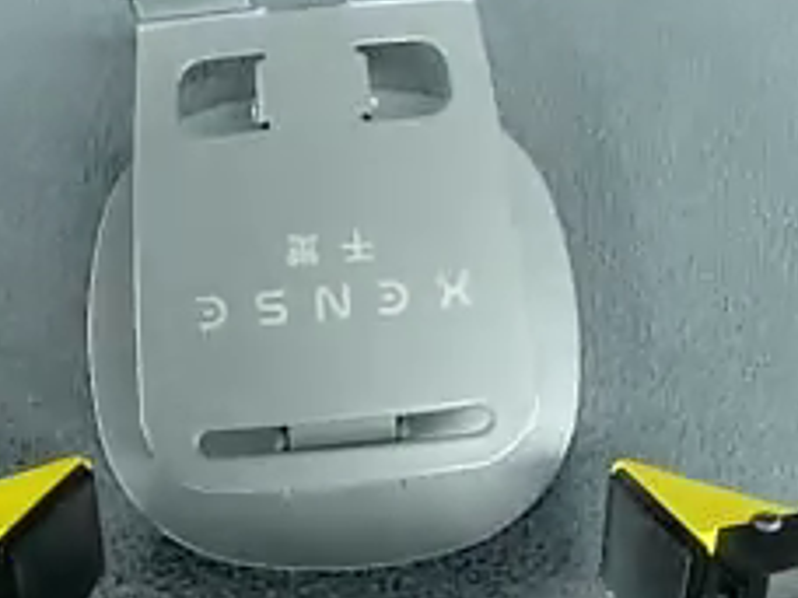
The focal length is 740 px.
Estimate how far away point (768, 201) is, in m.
0.130
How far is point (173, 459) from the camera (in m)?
0.097
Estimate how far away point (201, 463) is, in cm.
9.7
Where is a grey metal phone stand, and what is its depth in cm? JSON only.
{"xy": [330, 305], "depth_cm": 10.4}
